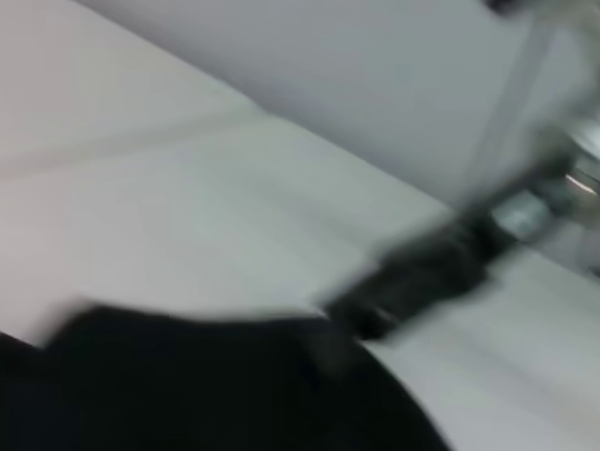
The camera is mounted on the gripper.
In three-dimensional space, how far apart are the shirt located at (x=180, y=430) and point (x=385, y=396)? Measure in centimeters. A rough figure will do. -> 13 centimetres.
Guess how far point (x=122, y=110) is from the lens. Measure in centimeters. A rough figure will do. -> 75 centimetres.
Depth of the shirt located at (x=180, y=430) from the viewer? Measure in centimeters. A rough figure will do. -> 41 centimetres.
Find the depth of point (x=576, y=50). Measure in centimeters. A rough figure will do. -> 81 centimetres.
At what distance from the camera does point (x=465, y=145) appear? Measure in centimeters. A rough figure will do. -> 88 centimetres.
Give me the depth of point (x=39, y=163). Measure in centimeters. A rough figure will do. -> 61 centimetres.
